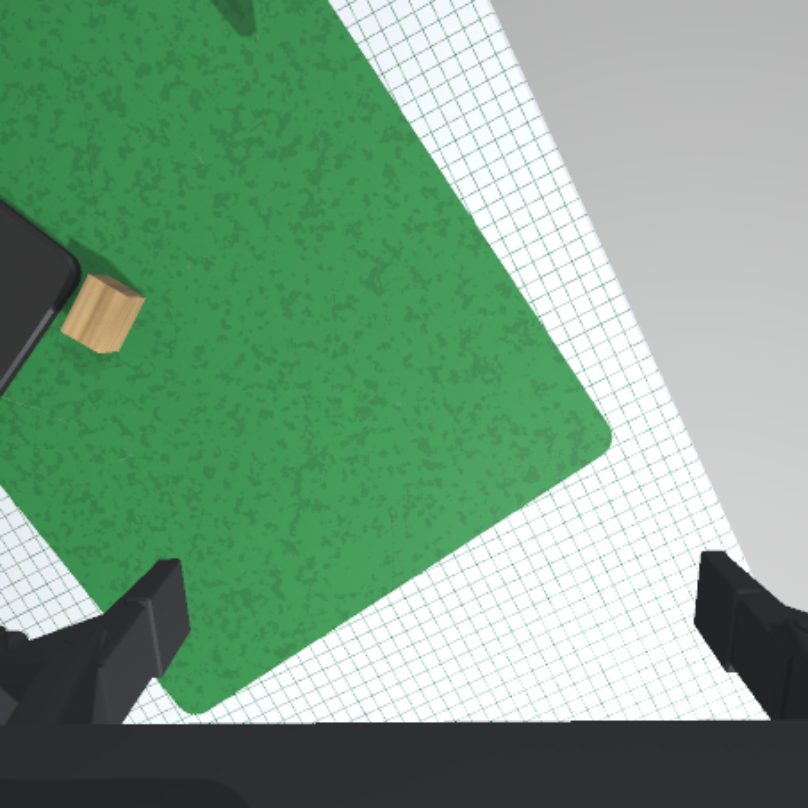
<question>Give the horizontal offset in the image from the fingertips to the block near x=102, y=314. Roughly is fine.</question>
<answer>Left by 6 inches.</answer>
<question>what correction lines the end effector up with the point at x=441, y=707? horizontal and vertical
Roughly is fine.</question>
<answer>Right by 0 inches and down by 6 inches.</answer>
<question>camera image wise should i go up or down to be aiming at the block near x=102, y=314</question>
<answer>Up.</answer>
